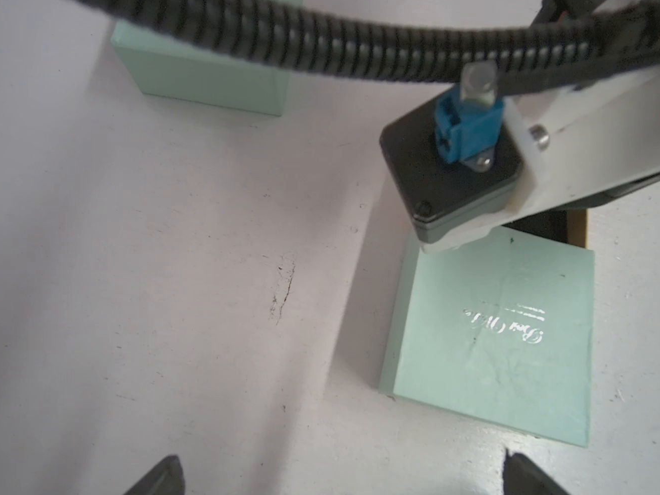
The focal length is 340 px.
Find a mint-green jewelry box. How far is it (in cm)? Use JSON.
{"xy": [488, 343], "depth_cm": 15.4}
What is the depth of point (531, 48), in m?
0.07
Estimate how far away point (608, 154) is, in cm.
9.4
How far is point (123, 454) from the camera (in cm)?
16.7
